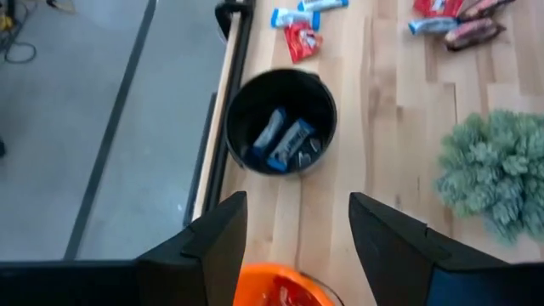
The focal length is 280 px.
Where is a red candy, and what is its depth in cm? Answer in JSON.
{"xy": [303, 38], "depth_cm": 49.7}
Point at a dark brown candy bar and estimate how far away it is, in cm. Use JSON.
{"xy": [478, 31], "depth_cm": 43.1}
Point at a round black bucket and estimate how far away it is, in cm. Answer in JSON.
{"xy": [291, 89], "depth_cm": 40.4}
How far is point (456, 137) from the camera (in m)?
0.316
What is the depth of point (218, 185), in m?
0.456
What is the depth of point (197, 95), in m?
1.548
